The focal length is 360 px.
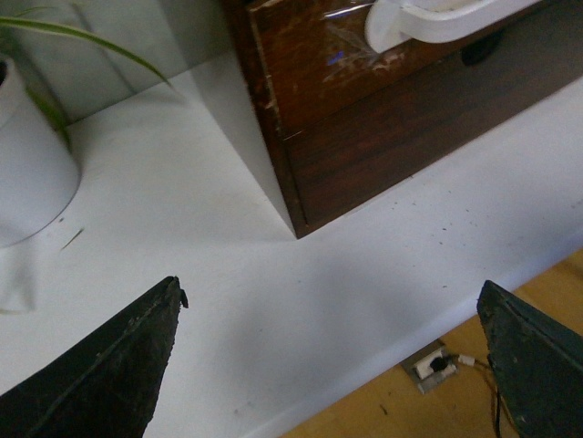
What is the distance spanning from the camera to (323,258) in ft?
1.001

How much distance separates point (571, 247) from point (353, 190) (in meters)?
0.169

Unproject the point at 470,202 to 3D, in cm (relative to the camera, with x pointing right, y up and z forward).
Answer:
(15.3, 1.9, 30.9)

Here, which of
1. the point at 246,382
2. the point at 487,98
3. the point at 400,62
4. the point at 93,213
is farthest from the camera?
the point at 93,213

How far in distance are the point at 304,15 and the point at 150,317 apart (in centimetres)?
16.4

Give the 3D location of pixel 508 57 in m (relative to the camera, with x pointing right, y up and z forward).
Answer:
(0.168, 0.128, 0.278)

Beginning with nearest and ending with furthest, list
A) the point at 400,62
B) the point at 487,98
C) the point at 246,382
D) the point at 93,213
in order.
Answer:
the point at 400,62
the point at 246,382
the point at 487,98
the point at 93,213

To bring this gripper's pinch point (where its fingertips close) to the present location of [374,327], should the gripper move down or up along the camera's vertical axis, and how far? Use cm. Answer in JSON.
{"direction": "down", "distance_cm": 5.6}

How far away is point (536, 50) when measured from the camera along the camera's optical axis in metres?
0.289

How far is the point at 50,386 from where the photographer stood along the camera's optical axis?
62 mm

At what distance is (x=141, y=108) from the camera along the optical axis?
1.662ft

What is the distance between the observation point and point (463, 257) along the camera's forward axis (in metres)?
0.280

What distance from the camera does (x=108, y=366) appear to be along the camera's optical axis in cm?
6.8

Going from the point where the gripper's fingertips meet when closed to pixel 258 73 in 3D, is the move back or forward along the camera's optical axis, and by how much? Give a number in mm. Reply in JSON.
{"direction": "forward", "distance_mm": 89}

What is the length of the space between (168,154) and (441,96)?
12.09 inches

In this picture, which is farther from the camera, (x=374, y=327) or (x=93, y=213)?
(x=93, y=213)

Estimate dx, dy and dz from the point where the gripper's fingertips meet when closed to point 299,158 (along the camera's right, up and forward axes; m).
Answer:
(-0.005, 0.063, 0.143)

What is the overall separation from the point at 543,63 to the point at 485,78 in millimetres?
71

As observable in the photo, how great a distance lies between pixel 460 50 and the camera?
24.6 centimetres

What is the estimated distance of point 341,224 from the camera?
322mm

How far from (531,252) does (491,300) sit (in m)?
0.220

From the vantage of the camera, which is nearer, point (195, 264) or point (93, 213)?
point (195, 264)

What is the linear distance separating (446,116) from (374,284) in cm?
14.8

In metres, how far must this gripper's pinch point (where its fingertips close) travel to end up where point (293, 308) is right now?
0.188

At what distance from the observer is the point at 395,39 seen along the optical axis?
21.0 cm

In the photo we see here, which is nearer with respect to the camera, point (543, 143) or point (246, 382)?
point (246, 382)

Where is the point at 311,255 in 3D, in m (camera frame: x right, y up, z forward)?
(0.017, -0.027, 0.310)
